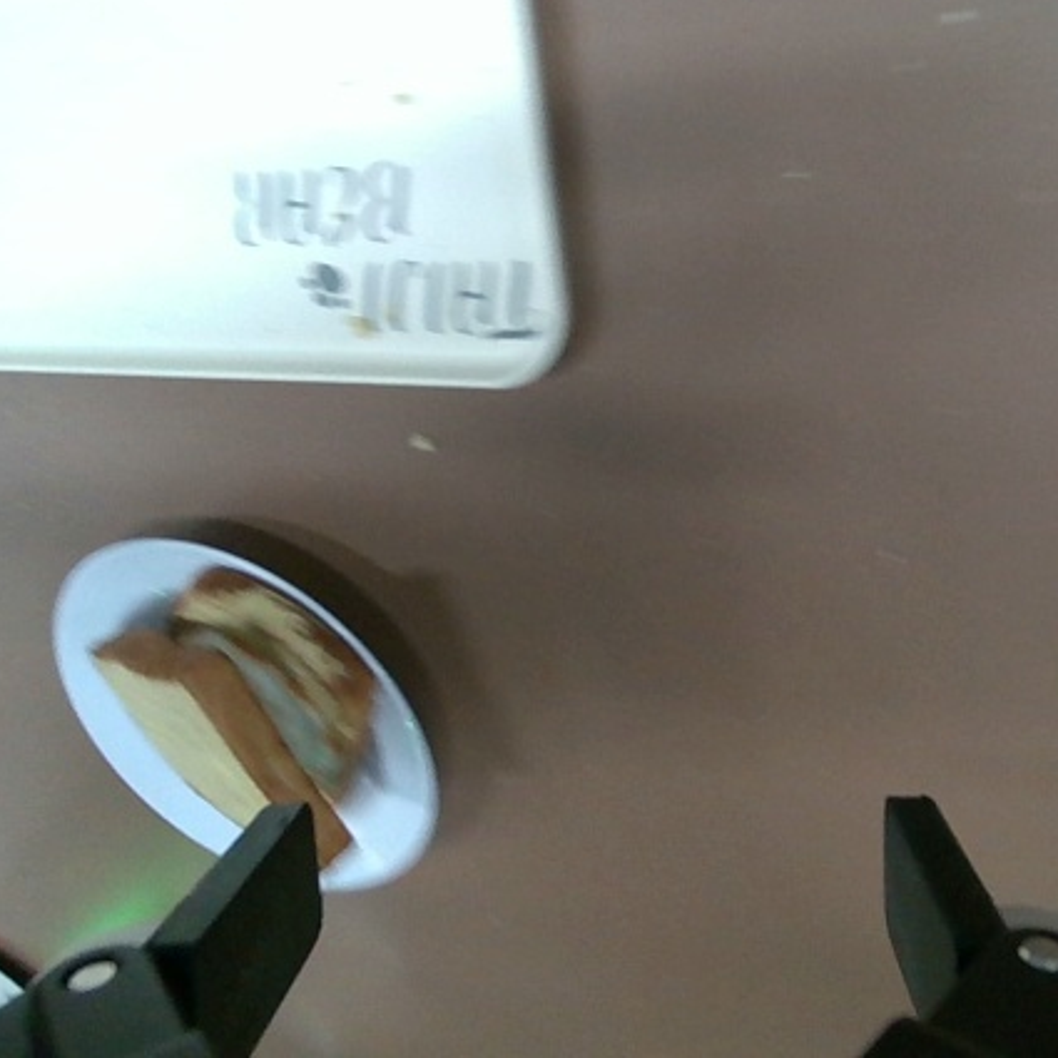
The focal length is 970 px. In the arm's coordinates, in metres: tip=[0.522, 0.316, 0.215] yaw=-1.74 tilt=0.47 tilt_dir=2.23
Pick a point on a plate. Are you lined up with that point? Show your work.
Plate: pixel (128, 586)
Where the gripper would land: (829, 376)
Offset right in the image ≈ -0.329 m
Offset up in the image ≈ -0.134 m
Image right, in the arm's axes = (cos(yaw), sin(yaw)) = (cos(-1.74), sin(-1.74)) = (-0.168, -0.986)
Image up, in the arm's axes = (-sin(yaw), cos(yaw)) = (0.986, -0.168)
Move = offset right × image right + offset up × image up = -0.329 × (-0.168, -0.986) + (-0.134) × (0.986, -0.168) = (-0.077, 0.347) m
New position = tip + move = (0.522, 0.316) + (-0.077, 0.347) = (0.445, 0.663) m
Distance to move = √((-0.077)² + 0.347²) = 0.355 m
Lined up (within 0.02 m)? 0.355 ≥ 0.02, so no
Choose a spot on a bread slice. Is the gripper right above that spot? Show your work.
Bread slice: pixel (299, 665)
Where the gripper would land: (829, 376)
Offset right in the image ≈ -0.212 m
Offset up in the image ≈ -0.138 m
Image right, in the arm's axes = (cos(yaw), sin(yaw)) = (cos(-1.74), sin(-1.74)) = (-0.168, -0.986)
Image up, in the arm's axes = (-sin(yaw), cos(yaw)) = (0.986, -0.168)
Move = offset right × image right + offset up × image up = -0.212 × (-0.168, -0.986) + (-0.138) × (0.986, -0.168) = (-0.100, 0.232) m
New position = tip + move = (0.522, 0.316) + (-0.100, 0.232) = (0.422, 0.548) m
Distance to move = √((-0.100)² + 0.232²) = 0.253 m
Lined up (within 0.02 m)? 0.253 ≥ 0.02, so no
